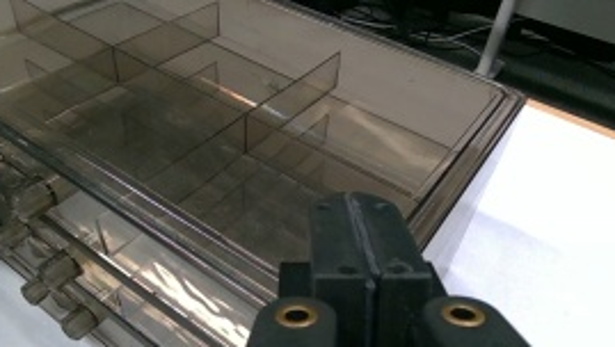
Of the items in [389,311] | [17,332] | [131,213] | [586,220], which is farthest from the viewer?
[586,220]

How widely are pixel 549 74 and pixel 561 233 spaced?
1.82 m

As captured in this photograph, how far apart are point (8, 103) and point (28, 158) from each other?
0.82 inches

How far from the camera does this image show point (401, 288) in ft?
0.25

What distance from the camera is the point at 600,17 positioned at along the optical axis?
1.48 metres

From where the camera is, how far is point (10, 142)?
143 mm

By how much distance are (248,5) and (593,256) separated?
0.731 ft

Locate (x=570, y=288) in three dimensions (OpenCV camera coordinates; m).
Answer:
(0.133, 0.058, 0.248)

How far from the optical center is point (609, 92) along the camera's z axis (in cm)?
181.1

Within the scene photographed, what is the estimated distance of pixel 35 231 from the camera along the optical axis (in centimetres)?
17.0

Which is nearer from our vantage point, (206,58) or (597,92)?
(206,58)

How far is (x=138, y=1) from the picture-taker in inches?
10.82

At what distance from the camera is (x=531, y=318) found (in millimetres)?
232

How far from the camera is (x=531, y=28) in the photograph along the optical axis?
1.98m

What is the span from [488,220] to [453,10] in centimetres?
187.3

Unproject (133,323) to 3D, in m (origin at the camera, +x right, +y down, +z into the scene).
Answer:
(-0.058, 0.050, 0.163)

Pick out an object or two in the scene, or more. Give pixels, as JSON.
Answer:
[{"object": "box", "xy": [165, 99]}]

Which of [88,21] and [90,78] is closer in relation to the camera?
[90,78]
